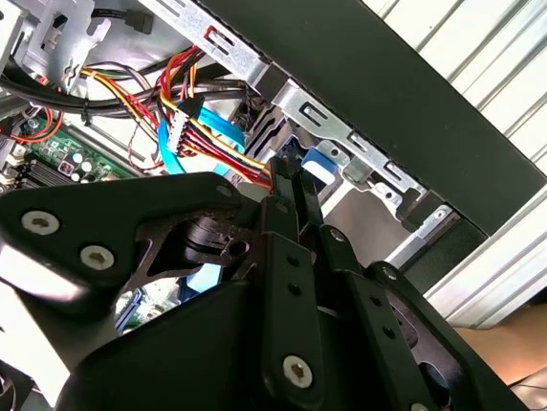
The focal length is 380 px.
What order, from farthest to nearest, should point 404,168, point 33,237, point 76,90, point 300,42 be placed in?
point 76,90 → point 404,168 → point 300,42 → point 33,237

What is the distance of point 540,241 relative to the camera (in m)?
0.40

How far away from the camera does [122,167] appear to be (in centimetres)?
32.4

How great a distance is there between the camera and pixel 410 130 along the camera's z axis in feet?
0.52

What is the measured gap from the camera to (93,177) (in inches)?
12.51

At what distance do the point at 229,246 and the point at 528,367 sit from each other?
483mm

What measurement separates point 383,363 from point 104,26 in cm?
25.0

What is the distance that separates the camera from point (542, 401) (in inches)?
19.63

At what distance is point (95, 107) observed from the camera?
26.0cm

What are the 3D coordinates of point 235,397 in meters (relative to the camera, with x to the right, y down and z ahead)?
(-0.006, 0.033, 0.064)

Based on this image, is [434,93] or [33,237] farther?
[434,93]

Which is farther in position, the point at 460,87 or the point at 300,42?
the point at 460,87

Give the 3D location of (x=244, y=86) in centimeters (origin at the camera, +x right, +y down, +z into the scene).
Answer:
(-1.9, -7.6, 24.5)

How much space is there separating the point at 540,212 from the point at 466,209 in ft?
0.89

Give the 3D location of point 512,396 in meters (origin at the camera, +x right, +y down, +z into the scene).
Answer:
(0.060, 0.048, 0.095)

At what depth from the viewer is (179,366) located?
0.209 ft

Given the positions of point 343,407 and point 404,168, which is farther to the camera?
point 404,168

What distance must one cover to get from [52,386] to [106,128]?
11.19 inches

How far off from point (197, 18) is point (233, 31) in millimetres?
14

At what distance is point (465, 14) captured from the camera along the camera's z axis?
0.30 metres

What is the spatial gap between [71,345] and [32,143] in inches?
11.81

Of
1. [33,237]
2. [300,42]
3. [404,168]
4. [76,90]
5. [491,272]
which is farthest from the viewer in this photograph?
[491,272]

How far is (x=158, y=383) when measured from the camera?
0.06 meters
